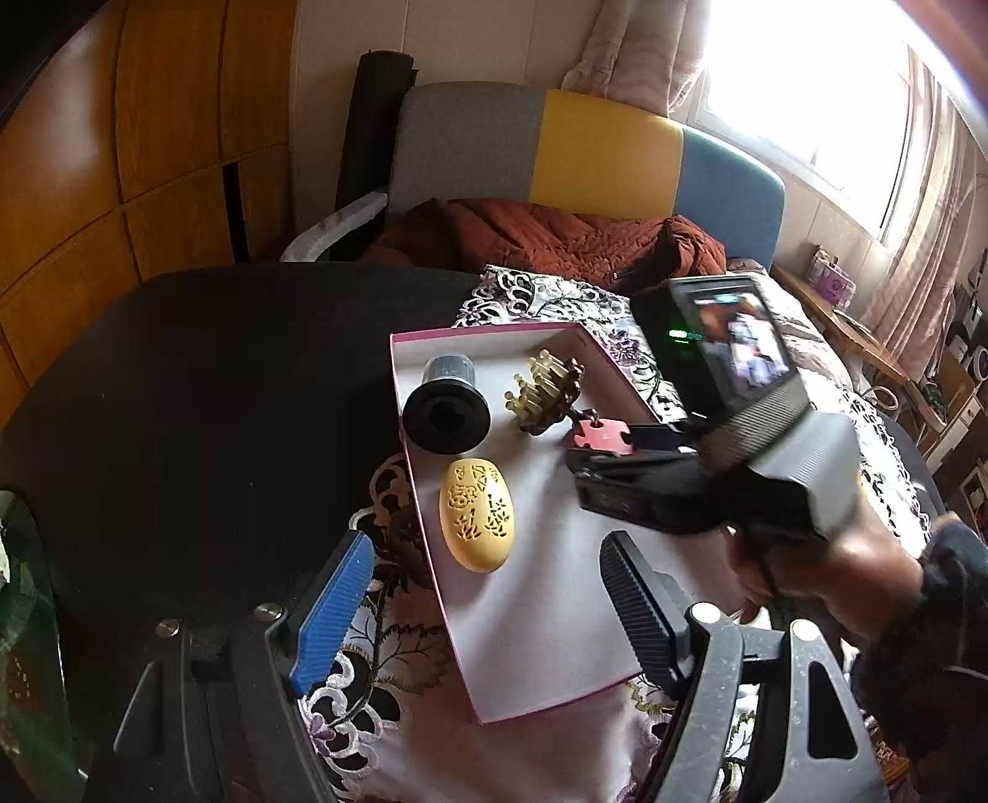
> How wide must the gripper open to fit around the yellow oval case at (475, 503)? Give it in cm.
4.2 centimeters.
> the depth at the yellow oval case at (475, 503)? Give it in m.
0.212 meters.
